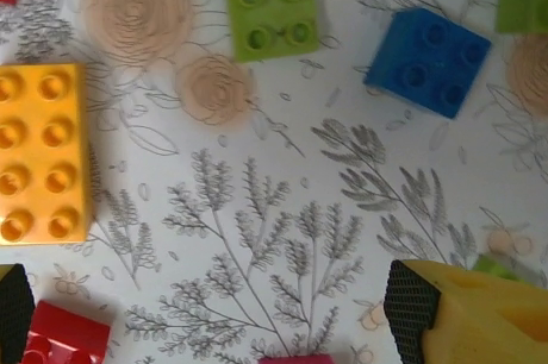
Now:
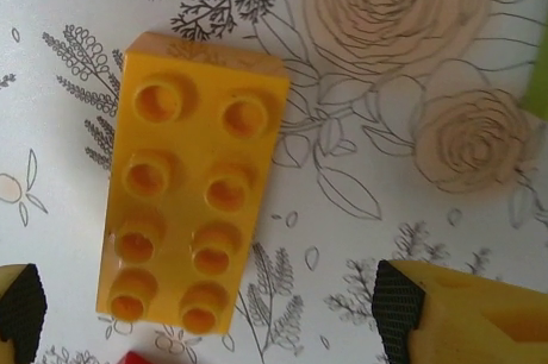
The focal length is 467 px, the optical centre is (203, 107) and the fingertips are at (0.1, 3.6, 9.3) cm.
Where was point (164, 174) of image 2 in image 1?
[15, 133]
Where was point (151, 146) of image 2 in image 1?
[4, 118]
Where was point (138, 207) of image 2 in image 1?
[5, 158]
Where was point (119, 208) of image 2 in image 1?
out of view
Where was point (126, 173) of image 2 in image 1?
out of view
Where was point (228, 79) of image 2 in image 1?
[40, 69]
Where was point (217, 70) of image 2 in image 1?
[32, 66]
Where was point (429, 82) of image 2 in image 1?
[175, 59]
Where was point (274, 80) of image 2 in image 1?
[65, 65]
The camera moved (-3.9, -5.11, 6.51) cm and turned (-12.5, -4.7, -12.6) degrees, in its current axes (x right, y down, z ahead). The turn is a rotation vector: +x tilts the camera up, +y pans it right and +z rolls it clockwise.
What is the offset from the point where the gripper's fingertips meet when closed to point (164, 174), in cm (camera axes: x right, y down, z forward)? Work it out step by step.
Same point in image 1: (15, 133)
Lens distortion: small
Corrected for the turn = (15, 133) rotated by (12.5, 4.7, 12.6) degrees = (65, -6)
Shift in y = -6 − 174 = -180 px
Pixels from centre = -6 − 107 = -113 px
Depth = (focal length × move down − pixels from centre × move ahead) / shift = (467 × (-5.11) − (-113) × 6.51) / (-180) = (-2386.37 − (-735.63)) / (-180) = -1650.74 / (-180) = 9.2 cm
Right of the camera = (x − centre x) × depth / focal length = (164 − 203) × 9.2 / 467 = -0.8 cm
Down from the camera = (y − centre y) × depth / focal length = (174 − 107) × 9.2 / 467 = 1.3 cm
From the fingertips = (right, down, depth) − fingertips = (-0.8, 1.3, 9.2) − (0.1, 3.6, 9.3) = (-0.9, -2.3, -0.1) cm
Between the fingers? no
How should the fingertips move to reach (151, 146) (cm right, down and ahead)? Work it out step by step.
Same point in image 1: (4, 118)
Lens distortion: small
Corrected for the turn = (4, 118) rotated by (12.5, 4.7, 12.6) degrees = (56, -23)
Shift in y = -23 − 146 = -169 px
Pixels from centre = -23 − 107 = -130 px
Depth = (focal length × move down − pixels from centre × move ahead) / shift = (467 × (-5.11) − (-130) × 6.51) / (-169) = (-2386.37 − (-846.3)) / (-169) = -1540.07 / (-169) = 9.1 cm
Right of the camera = (x − centre x) × depth / focal length = (151 − 203) × 9.1 / 467 = -1.0 cm
Down from the camera = (y − centre y) × depth / focal length = (146 − 107) × 9.1 / 467 = 0.8 cm
From the fingertips = (right, down, depth) − fingertips = (-1.0, 0.8, 9.1) − (0.1, 3.6, 9.3) = (-1.1, -2.8, -0.2) cm
Between the fingers? no
